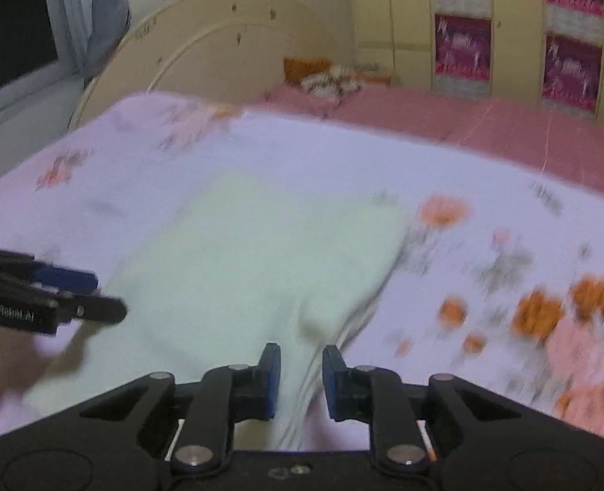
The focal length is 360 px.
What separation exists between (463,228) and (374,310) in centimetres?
13.7

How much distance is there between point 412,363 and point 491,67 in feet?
7.926

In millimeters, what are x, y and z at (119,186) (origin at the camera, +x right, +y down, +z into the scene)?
(-259, -88, 461)

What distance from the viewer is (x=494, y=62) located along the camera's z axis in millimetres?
1876

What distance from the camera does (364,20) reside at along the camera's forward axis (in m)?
2.199

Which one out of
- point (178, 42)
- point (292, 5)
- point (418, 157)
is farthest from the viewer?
point (292, 5)

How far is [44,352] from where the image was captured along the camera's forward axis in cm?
24.9

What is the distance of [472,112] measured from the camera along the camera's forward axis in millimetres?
1384

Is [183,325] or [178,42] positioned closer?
[183,325]

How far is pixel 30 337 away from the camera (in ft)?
0.861

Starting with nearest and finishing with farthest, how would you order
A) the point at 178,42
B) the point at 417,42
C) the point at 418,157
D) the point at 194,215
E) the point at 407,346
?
the point at 407,346 < the point at 194,215 < the point at 418,157 < the point at 178,42 < the point at 417,42

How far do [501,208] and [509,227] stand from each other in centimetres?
3.1

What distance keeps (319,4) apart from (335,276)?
225.6 centimetres

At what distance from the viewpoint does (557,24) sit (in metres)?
1.451

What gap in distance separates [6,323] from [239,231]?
0.613 ft

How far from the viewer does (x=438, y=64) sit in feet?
6.952

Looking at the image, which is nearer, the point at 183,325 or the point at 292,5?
the point at 183,325

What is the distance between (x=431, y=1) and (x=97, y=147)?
2.285m

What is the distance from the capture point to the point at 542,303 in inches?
9.33

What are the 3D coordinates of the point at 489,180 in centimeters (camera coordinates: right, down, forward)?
(22.0, -7.9, 37.6)

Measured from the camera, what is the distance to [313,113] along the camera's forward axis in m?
1.531

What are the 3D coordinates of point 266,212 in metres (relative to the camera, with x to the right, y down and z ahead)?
(-0.030, -0.028, 0.300)

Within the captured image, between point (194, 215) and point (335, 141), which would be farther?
point (335, 141)
